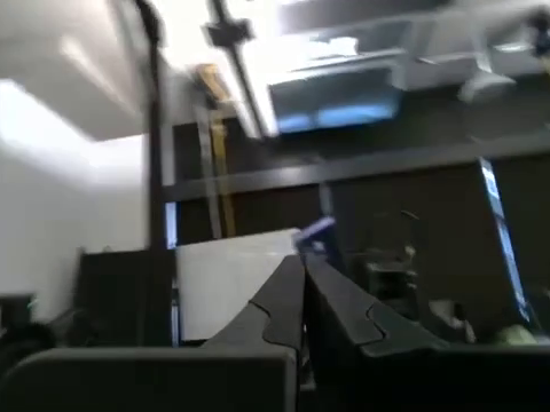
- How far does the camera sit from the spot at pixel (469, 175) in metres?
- approximately 2.06 meters
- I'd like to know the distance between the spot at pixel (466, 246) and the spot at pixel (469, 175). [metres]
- approximately 0.40 meters
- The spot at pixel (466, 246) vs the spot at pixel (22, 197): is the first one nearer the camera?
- nope
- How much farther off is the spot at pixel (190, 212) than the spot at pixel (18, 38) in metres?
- approximately 0.44 meters
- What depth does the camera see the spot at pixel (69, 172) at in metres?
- approximately 1.81 meters
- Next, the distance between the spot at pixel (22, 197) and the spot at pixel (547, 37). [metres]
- approximately 2.53 meters
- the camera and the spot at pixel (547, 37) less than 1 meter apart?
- nope
